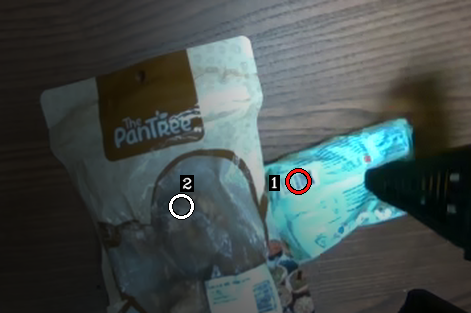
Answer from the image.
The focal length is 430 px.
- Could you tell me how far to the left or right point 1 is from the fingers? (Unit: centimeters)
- right: 7.6 centimeters
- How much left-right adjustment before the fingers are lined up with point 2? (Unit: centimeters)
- left: 0.9 centimeters
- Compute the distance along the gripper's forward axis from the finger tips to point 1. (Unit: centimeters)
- about 20.7 centimeters
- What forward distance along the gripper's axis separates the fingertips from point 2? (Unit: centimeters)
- about 18.2 centimeters
